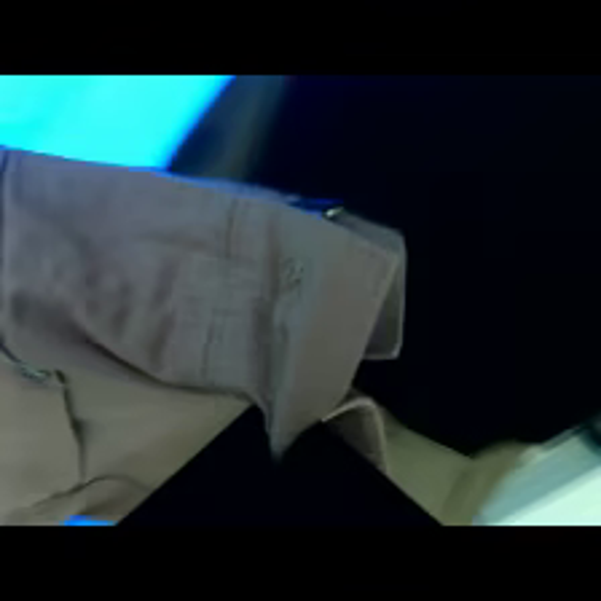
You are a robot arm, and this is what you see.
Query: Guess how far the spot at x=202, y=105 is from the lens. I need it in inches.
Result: about 11.0 inches
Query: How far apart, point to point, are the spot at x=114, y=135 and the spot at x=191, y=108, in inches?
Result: about 1.5 inches
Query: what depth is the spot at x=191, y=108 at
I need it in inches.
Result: about 10.9 inches
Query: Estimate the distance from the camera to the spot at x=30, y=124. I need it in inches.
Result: about 10.0 inches
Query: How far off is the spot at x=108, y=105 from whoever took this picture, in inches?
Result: about 10.4 inches
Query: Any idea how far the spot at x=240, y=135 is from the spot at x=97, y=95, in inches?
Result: about 2.5 inches
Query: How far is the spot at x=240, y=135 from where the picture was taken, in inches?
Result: about 11.2 inches
